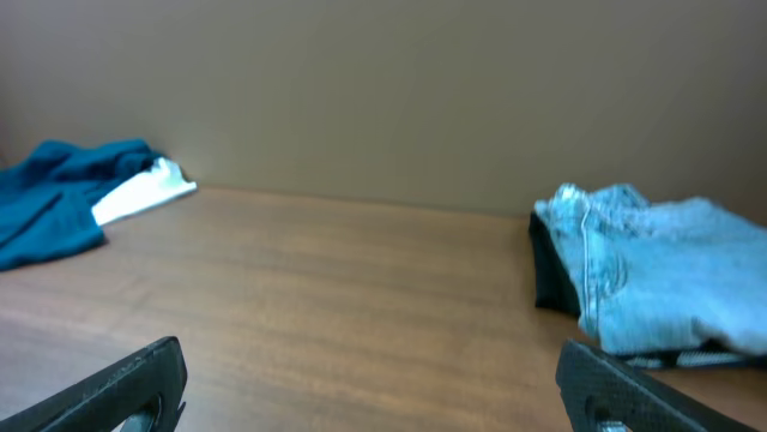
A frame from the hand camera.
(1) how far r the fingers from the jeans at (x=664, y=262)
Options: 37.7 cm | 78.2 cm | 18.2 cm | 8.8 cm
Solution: 37.7 cm
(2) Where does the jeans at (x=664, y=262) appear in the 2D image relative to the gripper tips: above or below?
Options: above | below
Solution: above
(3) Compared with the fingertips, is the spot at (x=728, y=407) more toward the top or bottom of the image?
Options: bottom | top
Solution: bottom
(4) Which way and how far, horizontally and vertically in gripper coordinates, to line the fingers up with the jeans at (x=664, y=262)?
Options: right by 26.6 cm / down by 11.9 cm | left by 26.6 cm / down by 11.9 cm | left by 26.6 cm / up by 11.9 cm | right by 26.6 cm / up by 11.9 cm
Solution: right by 26.6 cm / down by 11.9 cm
